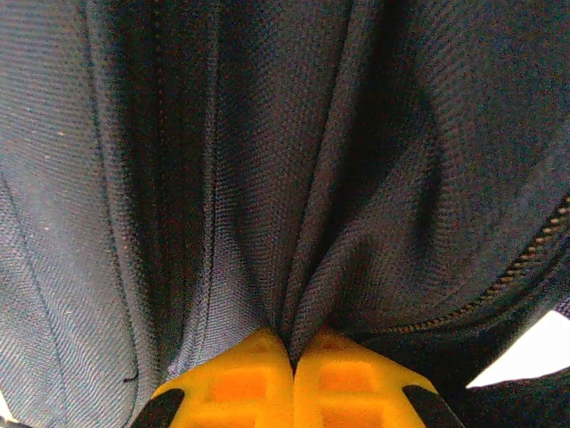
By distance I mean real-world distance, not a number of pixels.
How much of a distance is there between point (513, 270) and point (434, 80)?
0.041 metres

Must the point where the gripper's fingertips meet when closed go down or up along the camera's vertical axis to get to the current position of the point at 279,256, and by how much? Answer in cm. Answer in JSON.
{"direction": "up", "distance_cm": 2.5}

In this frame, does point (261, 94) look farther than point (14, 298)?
No

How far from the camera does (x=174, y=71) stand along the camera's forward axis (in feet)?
0.226

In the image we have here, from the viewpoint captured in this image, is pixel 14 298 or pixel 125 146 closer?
pixel 125 146

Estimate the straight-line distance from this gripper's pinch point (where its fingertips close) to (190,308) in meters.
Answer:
0.031

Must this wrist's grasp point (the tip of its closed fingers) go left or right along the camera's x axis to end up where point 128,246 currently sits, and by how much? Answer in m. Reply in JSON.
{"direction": "left", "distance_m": 0.038}

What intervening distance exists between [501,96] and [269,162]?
0.148ft

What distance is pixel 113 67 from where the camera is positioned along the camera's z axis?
0.204ft

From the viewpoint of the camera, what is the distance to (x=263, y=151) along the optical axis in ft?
0.247

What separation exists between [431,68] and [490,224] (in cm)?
3.2

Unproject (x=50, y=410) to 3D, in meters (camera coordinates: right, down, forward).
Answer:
(-0.083, 0.069, 0.121)

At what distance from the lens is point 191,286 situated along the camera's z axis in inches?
3.78

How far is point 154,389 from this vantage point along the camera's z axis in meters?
0.106

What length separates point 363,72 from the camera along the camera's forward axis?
0.211ft

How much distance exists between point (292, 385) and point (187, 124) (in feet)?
0.187

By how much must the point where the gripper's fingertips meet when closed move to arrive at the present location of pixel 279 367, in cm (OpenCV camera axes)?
(-0.3, -0.5, -2.4)

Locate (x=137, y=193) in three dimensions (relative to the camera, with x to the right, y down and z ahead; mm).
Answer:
(-33, -5, 75)

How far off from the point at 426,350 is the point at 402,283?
23 mm

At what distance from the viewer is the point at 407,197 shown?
0.073 meters

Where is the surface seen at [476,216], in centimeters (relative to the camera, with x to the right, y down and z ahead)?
(3.8, 0.0, 6.9)

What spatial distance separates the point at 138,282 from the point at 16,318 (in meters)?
0.054

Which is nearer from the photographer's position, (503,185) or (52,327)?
(503,185)

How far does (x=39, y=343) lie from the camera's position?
0.108m

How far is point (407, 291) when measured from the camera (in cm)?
8.1
